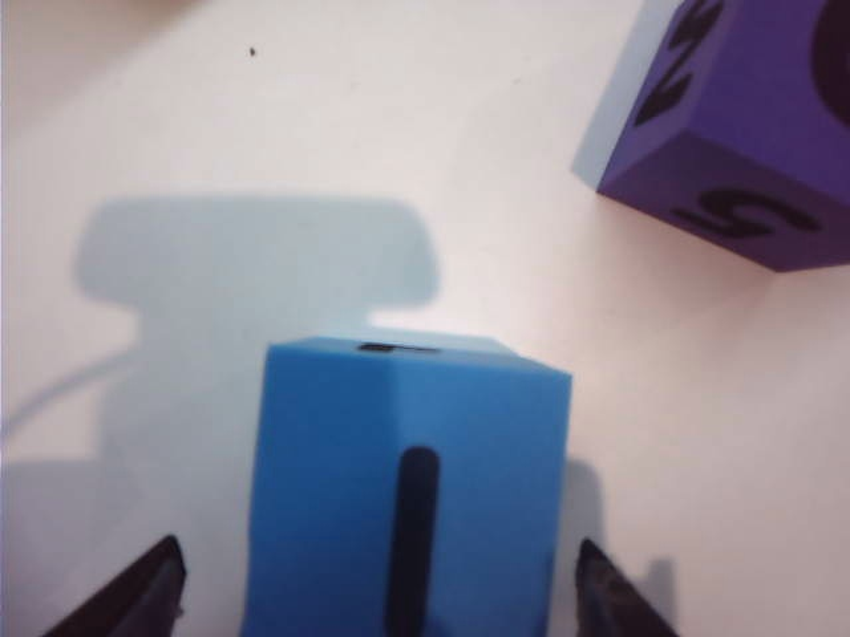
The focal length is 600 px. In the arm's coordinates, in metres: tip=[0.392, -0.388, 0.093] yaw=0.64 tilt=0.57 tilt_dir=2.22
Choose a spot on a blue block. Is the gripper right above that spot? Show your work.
Blue block: pixel (408, 470)
Going straight down, the gripper lands at: (377, 561)
Gap right in the image ≈ 0.004 m
Gap up in the image ≈ 0.014 m
Image right, in the arm's axes = (cos(yaw), sin(yaw)) = (cos(0.64), sin(0.64)) = (0.802, 0.597)
Image up, in the arm's axes = (-sin(yaw), cos(yaw)) = (-0.597, 0.802)
Move = gap right × image right + gap up × image up = 0.004 × (0.802, 0.597) + 0.014 × (-0.597, 0.802) = (-0.005, 0.014) m
New position = tip + move = (0.392, -0.388) + (-0.005, 0.014) = (0.387, -0.374) m
Length of the move = √((-0.005)² + 0.014²) = 0.015 m
Lined up (within 0.02 m)? 0.015 < 0.02, so yes
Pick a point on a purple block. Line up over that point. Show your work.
Purple block: pixel (733, 149)
Going straight down, the gripper lands at: (377, 561)
Gap right in the image ≈ 0.056 m
Gap up in the image ≈ 0.067 m
Image right, in the arm's axes = (cos(yaw), sin(yaw)) = (cos(0.64), sin(0.64)) = (0.802, 0.597)
Image up, in the arm's axes = (-sin(yaw), cos(yaw)) = (-0.597, 0.802)
Move = gap right × image right + gap up × image up = 0.056 × (0.802, 0.597) + 0.067 × (-0.597, 0.802) = (0.005, 0.087) m
New position = tip + move = (0.392, -0.388) + (0.005, 0.087) = (0.397, -0.301) m
Length of the move = √(0.005² + 0.087²) = 0.087 m
Lined up before moving (within 0.02 m)? 0.087 ≥ 0.02, so no
